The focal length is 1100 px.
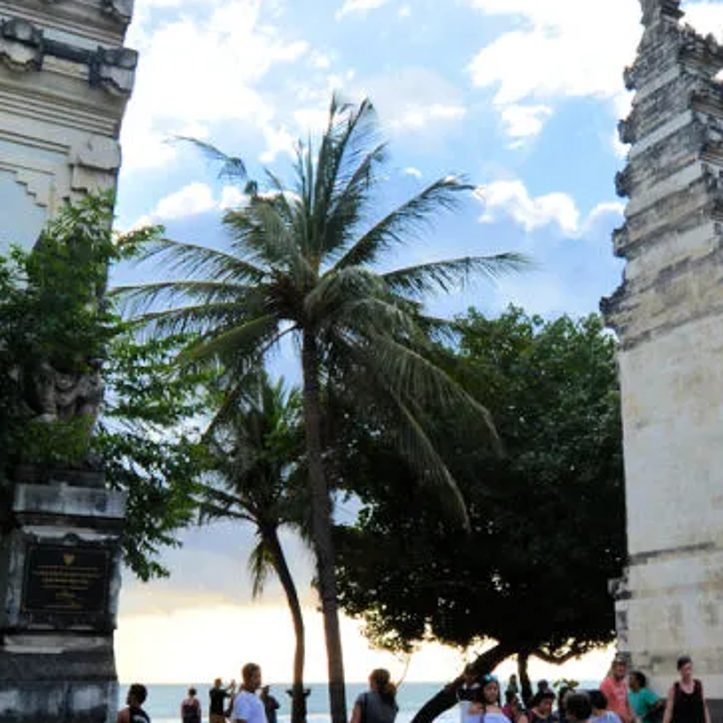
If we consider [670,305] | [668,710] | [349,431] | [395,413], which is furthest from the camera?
[349,431]

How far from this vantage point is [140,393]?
32.5 feet

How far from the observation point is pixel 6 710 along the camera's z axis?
329 inches

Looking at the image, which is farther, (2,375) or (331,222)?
(331,222)

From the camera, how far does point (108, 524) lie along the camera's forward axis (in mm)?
9198

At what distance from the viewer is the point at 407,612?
2831 centimetres

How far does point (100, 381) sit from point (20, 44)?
12.0ft

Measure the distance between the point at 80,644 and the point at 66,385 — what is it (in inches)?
83.2

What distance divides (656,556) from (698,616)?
1400 millimetres

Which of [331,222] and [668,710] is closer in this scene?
[668,710]

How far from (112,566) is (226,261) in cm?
1339

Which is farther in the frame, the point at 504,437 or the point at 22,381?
the point at 504,437

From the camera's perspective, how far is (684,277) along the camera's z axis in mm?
17945

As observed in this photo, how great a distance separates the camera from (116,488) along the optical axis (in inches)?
372

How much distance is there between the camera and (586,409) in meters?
25.8

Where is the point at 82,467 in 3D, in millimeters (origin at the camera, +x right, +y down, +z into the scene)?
(-2307, 886, 9345)

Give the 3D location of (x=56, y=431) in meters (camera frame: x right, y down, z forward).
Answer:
(-2.32, 0.54, 8.63)

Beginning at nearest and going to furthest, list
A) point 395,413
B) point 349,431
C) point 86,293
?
point 86,293 < point 395,413 < point 349,431

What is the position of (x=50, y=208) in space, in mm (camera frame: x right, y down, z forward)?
(-3042, -1503, 11153)

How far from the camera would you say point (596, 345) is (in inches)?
1120

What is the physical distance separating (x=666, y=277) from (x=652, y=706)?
7093mm

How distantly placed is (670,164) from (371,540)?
12.4m

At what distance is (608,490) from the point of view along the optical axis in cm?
2492
